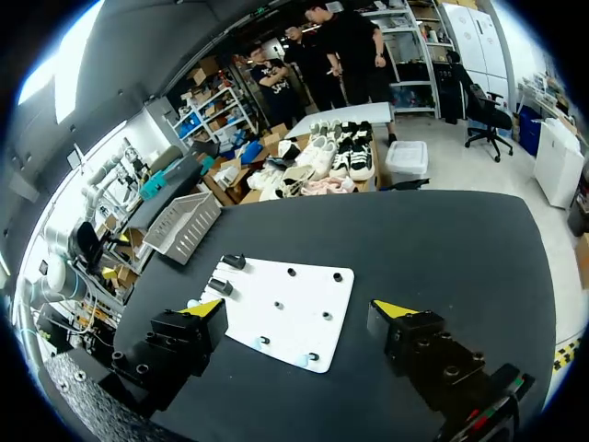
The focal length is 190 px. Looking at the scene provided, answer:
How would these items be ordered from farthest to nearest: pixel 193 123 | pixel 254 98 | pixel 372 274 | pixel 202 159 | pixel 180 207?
pixel 193 123 > pixel 202 159 > pixel 254 98 > pixel 180 207 > pixel 372 274

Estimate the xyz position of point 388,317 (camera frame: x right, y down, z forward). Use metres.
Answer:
(0.045, 0.043, 0.082)

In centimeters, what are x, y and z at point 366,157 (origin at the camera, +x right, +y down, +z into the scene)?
(30.9, -33.3, 79.9)

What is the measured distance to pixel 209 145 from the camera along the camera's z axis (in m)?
3.541

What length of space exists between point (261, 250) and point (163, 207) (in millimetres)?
1191

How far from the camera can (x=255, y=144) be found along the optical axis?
6.971 feet

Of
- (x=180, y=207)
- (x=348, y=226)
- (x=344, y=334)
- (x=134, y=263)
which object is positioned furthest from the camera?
(x=134, y=263)

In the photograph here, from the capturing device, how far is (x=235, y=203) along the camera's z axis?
1.864 m

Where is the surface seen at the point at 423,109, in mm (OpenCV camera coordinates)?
(1785, -1743, 1928)

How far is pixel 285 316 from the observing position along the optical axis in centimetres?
27.4

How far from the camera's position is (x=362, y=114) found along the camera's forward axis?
1274 mm

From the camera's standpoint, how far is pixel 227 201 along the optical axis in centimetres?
165.5

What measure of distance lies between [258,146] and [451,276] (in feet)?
7.646

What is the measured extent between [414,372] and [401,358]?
0.58 inches

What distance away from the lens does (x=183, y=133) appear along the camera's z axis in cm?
384.3

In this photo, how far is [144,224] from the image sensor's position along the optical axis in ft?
3.714

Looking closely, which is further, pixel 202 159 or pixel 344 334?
pixel 202 159

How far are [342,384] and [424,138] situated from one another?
2.456 meters

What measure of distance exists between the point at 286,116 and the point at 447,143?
6.334 ft

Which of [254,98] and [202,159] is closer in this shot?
[254,98]

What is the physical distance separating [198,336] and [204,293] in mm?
356

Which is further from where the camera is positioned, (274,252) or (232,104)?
(232,104)

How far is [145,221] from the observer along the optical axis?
3.773 ft
